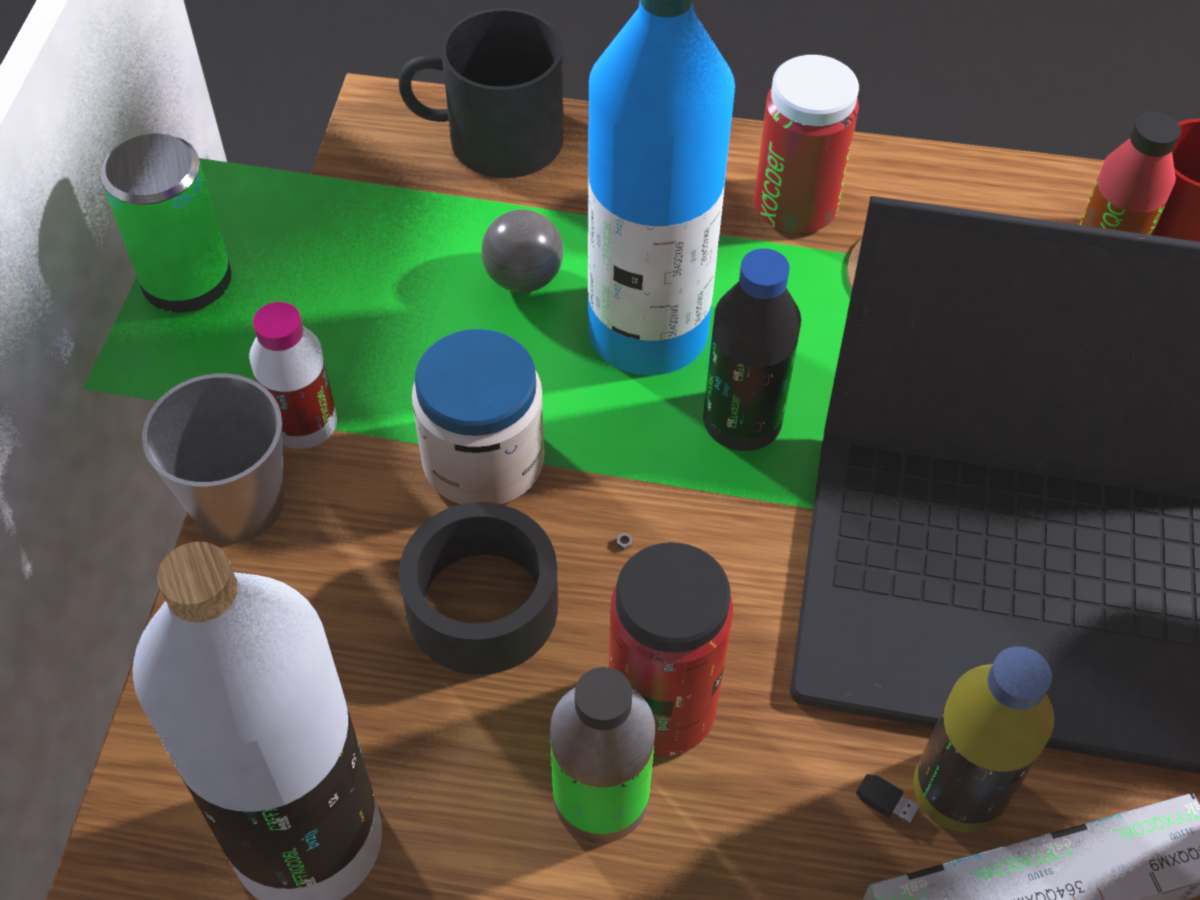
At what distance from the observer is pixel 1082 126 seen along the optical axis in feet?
7.39

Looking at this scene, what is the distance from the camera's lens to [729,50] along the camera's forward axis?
7.679 feet

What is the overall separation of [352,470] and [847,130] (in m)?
0.42

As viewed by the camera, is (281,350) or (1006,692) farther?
(281,350)

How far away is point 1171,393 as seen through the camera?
0.97 metres

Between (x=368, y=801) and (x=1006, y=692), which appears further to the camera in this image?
(x=368, y=801)

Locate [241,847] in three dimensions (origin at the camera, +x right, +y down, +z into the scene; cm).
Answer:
(-18.5, 20.5, 78.4)

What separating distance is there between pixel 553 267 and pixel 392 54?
135.4cm

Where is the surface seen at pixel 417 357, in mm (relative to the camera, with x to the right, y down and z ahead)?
(-131, -66, 1089)

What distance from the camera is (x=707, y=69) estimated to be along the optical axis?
884mm

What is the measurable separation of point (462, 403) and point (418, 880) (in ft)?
0.94

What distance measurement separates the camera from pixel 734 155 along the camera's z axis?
1207 millimetres

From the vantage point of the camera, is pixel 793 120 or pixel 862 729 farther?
pixel 793 120

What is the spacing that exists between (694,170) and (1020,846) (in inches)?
17.16

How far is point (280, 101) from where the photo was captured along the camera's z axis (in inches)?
89.31

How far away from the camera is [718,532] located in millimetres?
1009

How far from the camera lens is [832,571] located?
979 mm
